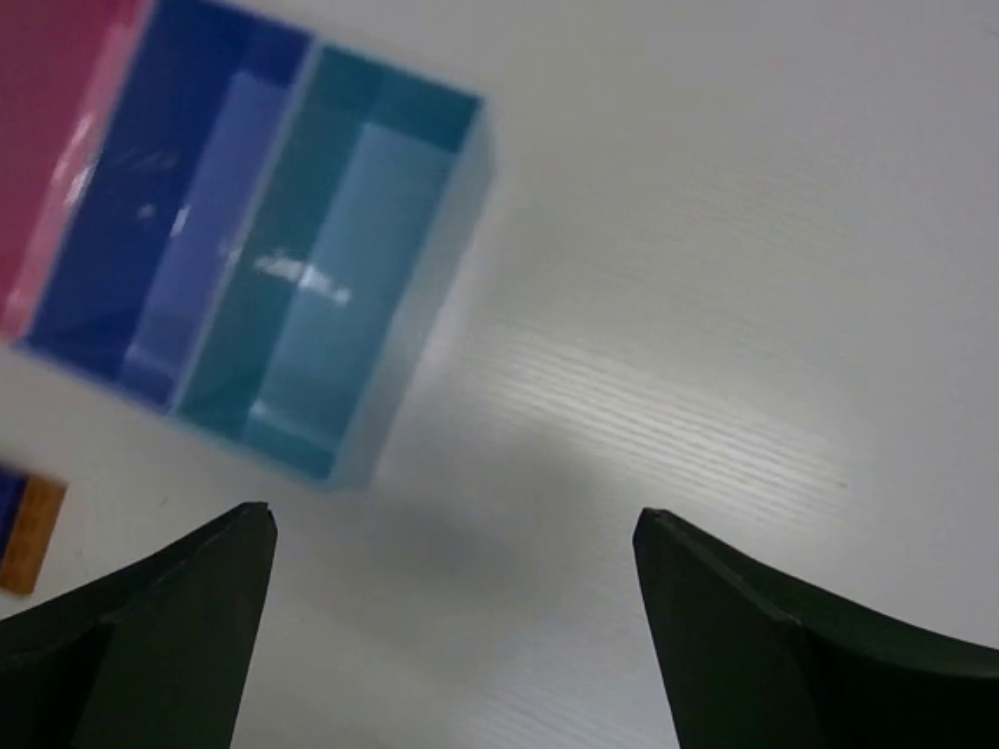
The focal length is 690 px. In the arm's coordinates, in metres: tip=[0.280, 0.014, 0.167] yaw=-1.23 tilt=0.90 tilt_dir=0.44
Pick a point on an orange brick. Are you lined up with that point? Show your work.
Orange brick: at (42, 496)
Where the gripper would land if lowered straight down: (501, 487)
Gap right in the image ~ -0.235 m
Gap up in the image ~ -0.004 m
Image right, in the arm's axes = (cos(yaw), sin(yaw)) = (cos(-1.23), sin(-1.23)) = (0.334, -0.942)
Image up, in the arm's axes = (-sin(yaw), cos(yaw)) = (0.942, 0.334)
Move = gap right * image right + gap up * image up = -0.235 * (0.334, -0.942) + (-0.004) * (0.942, 0.334) = (-0.082, 0.220) m
New position = tip + move = (0.280, 0.014) + (-0.082, 0.220) = (0.198, 0.234) m
Length of the move = sqrt((-0.082)**2 + 0.220**2) = 0.235 m
Lined up (within 0.02 m)? 0.235 >= 0.02, so no
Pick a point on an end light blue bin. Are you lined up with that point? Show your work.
End light blue bin: at (372, 199)
Where the gripper would land if lowered straight down: (501, 487)
Gap right in the image ~ -0.061 m
Gap up in the image ~ 0.142 m
Image right, in the arm's axes = (cos(yaw), sin(yaw)) = (cos(-1.23), sin(-1.23)) = (0.334, -0.942)
Image up, in the arm's axes = (-sin(yaw), cos(yaw)) = (0.942, 0.334)
Move = gap right * image right + gap up * image up = -0.061 * (0.334, -0.942) + 0.142 * (0.942, 0.334) = (0.113, 0.105) m
New position = tip + move = (0.280, 0.014) + (0.113, 0.105) = (0.393, 0.119) m
Length of the move = sqrt(0.113**2 + 0.105**2) = 0.154 m
Lined up (within 0.02 m)? 0.154 >= 0.02, so no
